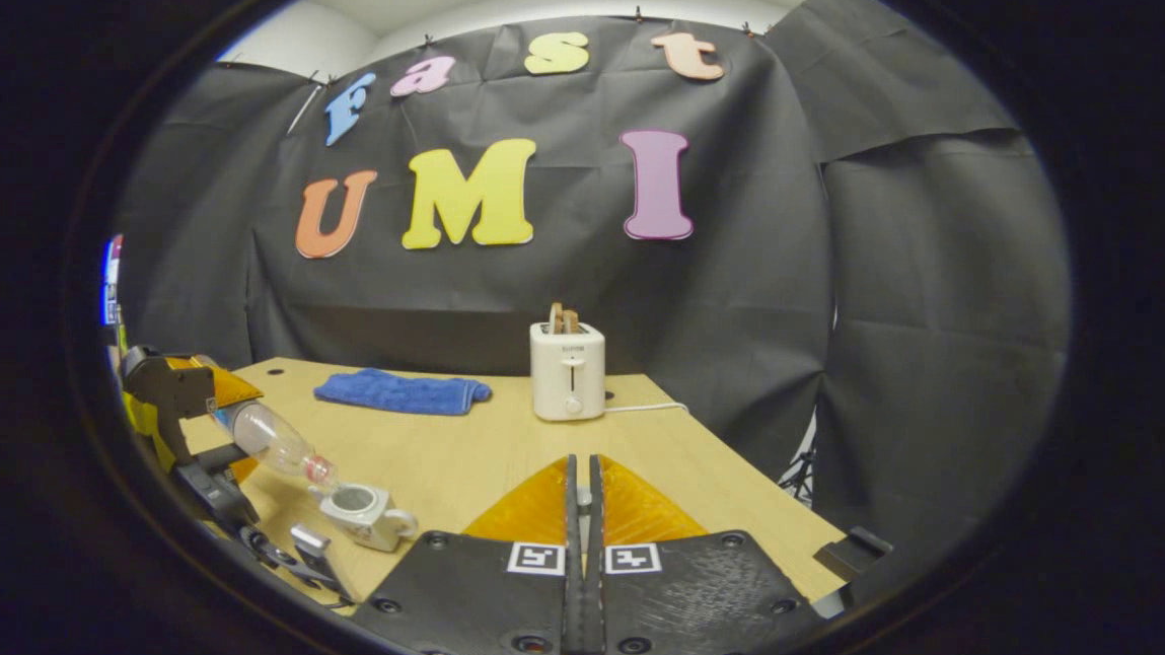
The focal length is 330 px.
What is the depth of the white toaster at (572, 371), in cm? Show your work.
Actual span: about 12.0 cm
Edges: (530, 371), (603, 371)
Span in pixels = 603 - 530 = 73 px
Distance = focal length * actual span / span in pixels = 330 * 12.0 / 73 = 54.2 cm
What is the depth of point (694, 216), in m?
0.66
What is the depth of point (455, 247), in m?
0.72
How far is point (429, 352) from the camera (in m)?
0.77
